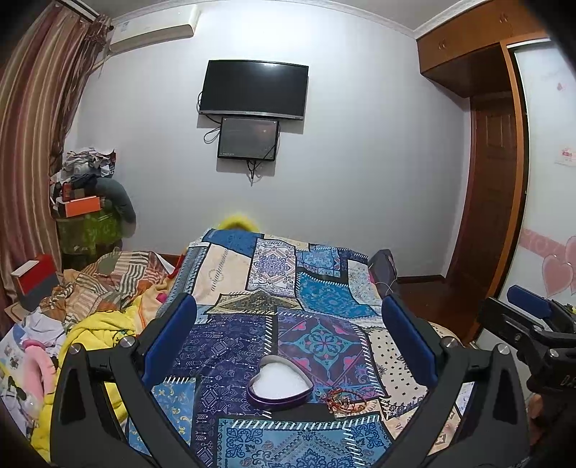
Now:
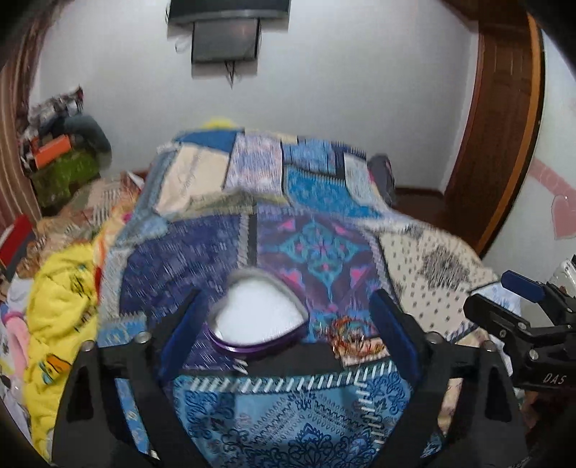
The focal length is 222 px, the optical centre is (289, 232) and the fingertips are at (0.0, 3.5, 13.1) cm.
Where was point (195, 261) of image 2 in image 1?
[233, 347]
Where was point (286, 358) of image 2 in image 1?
[297, 411]
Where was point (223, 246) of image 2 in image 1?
[254, 339]
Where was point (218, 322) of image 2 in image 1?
[253, 387]
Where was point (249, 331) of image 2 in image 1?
[274, 393]
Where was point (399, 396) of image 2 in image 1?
[374, 438]
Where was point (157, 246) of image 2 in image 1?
[202, 332]
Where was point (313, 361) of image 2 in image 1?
[315, 414]
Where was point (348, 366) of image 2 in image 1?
[339, 418]
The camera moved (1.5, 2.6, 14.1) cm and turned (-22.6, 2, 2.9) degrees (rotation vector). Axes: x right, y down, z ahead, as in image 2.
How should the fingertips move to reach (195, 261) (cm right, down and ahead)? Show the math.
Match in image 1: (233, 347)
Lens distortion: large, but it mostly cancels out here
Without the rotation = (233, 347) rotated by (22.6, -2, -2.9) degrees = (235, 254)
Disparity in x = 235 - 195 = 40 px
Pixels from centre = 235 - 289 = -54 px
Depth = (focal length * move right - pixels from centre * move ahead) / disparity = (222 * 1.5 - (-54) * 14.1) / 40 = (333 - (-761.4)) / 40 = 1094.4 / 40 = 27.4 cm
Right of the camera: about -12.5 cm
Down from the camera: about 3.9 cm
Offset = (right, down, depth) - fingertips = (-12.5, 3.9, 27.4) - (0.0, 3.5, 13.1) = (-12.5, 0.4, 14.3) cm
Between the fingers? no
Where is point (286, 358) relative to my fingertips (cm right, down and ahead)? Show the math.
Match in image 1: (297, 411)
Lens distortion: too large to triangulate
Estimated depth: about 19.6 cm
Right of the camera: about -0.3 cm
Down from the camera: about 12.7 cm
Offset = (right, down, depth) - fingertips = (-0.3, 12.7, 19.6) - (0.0, 3.5, 13.1) = (-0.3, 9.2, 6.5) cm
Between the fingers? no
